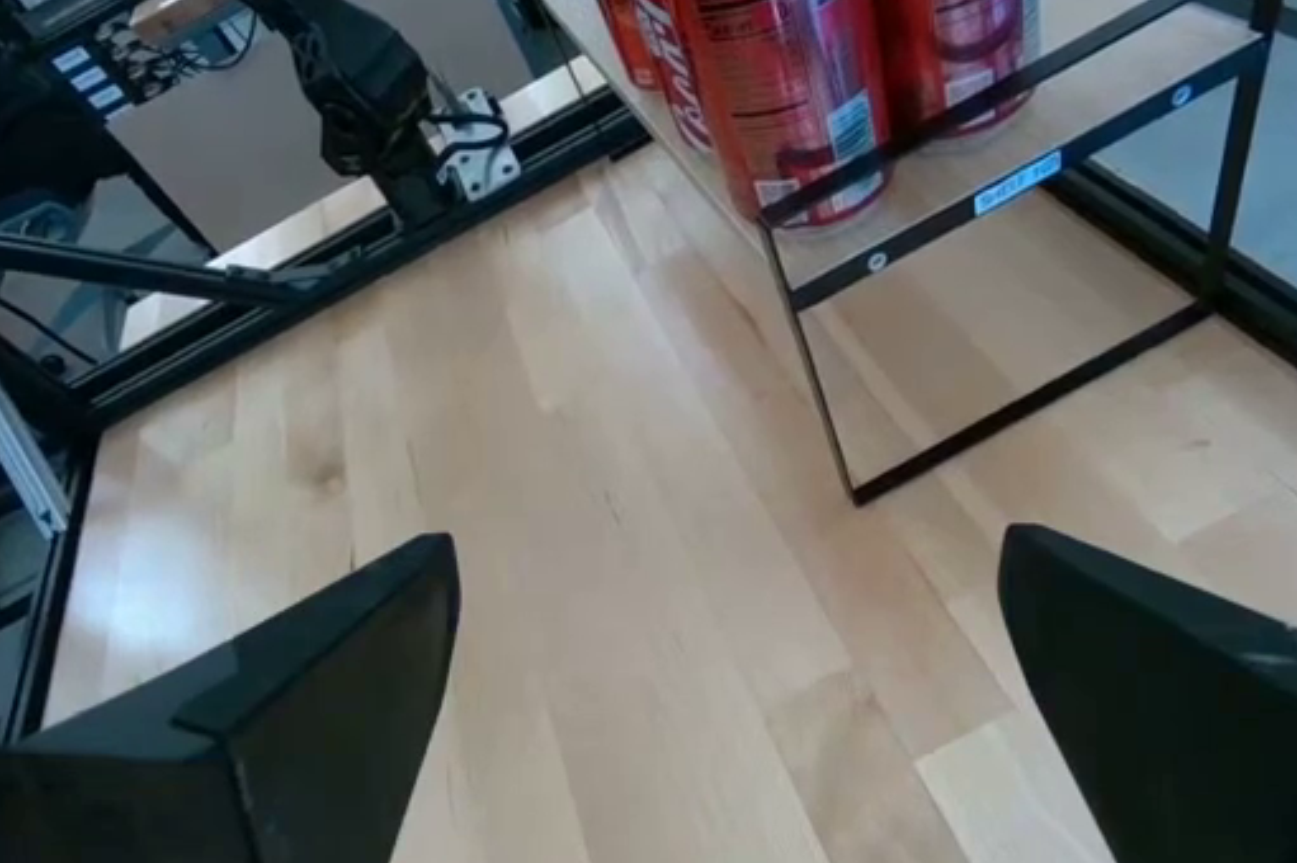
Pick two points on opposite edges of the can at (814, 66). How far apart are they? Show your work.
Real size ≈ 5.9 cm
Edge pixels: (705, 101), (877, 47)
Size in the image = sqrt((877 - 705)^2 + (101 - 47)^2) = 180 px
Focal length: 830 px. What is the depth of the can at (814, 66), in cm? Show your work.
Depth = focal length * real size / size in the image = 830 * 5.9 / 180 = 27.2 cm
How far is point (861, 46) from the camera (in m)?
0.27
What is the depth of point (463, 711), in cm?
42.0
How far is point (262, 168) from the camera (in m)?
1.94
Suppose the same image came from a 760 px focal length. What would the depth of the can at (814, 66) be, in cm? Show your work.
Depth = focal length * real size / size in the image = 760 * 5.9 / 180 = 24.9 cm
